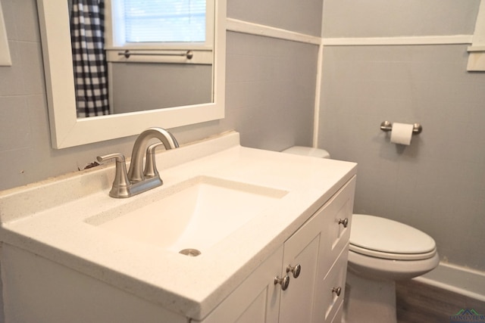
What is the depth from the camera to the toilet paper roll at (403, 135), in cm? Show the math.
Opposite edges: (390, 132), (412, 135)
True size parallel to the image plane ≈ 11.5 cm
Apparent size = √((412 - 390)² + (135 - 132)²) = 22 px
Focal length ≈ 380 px
Distance = focal length · true size / apparent size = 380 · 11.5 / 22 = 198.6 cm
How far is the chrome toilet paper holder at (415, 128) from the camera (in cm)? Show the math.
Opposite edges: (380, 126), (422, 129)
True size parallel to the image plane ≈ 23.1 cm
Apparent size = √((422 - 380)² + (129 - 126)²) = 42 px
Distance = focal length · true size / apparent size = 380 · 23.1 / 42 = 209.0 cm
